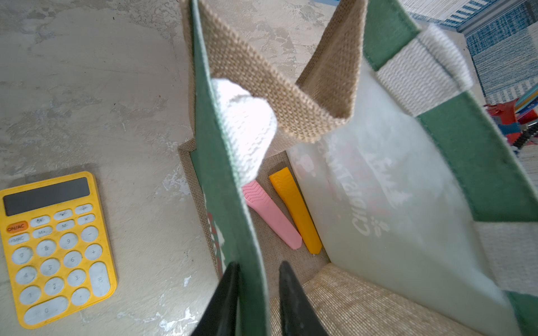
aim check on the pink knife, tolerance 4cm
no
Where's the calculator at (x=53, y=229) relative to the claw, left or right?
left
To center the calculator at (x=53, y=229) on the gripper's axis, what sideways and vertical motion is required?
left: 22.6cm and down: 6.5cm
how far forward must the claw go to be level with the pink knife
16.6cm
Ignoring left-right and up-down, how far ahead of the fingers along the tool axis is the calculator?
9.0cm
